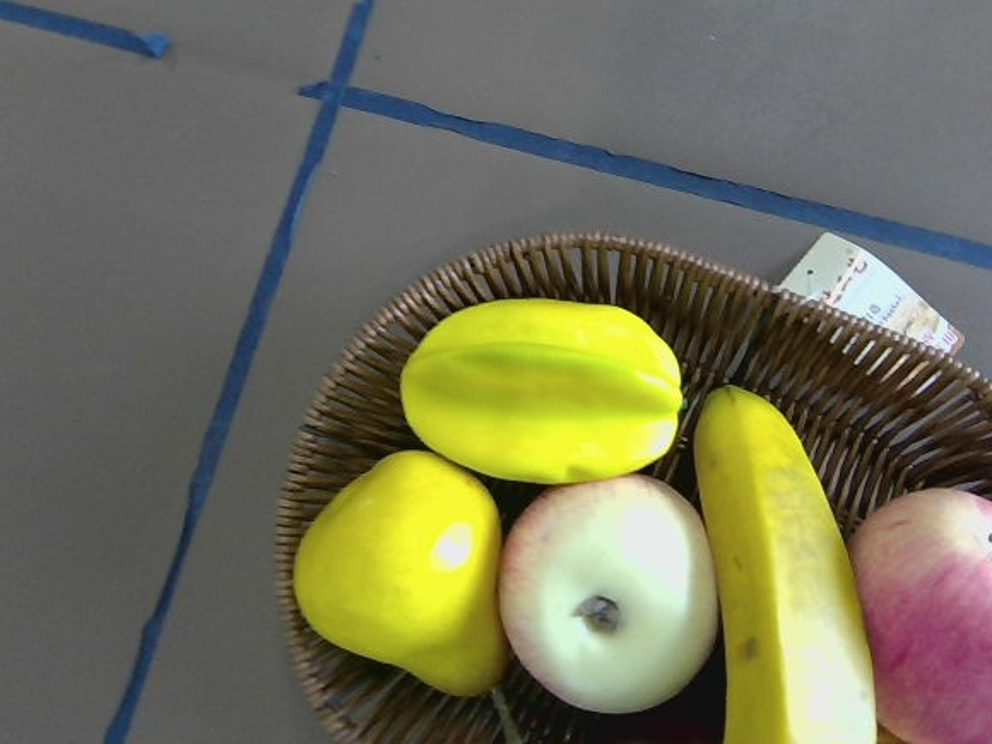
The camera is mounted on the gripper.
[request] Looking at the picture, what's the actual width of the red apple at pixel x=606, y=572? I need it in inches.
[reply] Around 2.8 inches, I'd say.
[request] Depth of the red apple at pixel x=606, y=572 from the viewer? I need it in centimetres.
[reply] 25.4 centimetres from the camera.
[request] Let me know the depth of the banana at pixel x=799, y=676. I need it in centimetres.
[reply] Close to 22.6 centimetres.
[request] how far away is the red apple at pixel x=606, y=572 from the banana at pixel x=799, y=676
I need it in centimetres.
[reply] Around 6.4 centimetres, point to point.
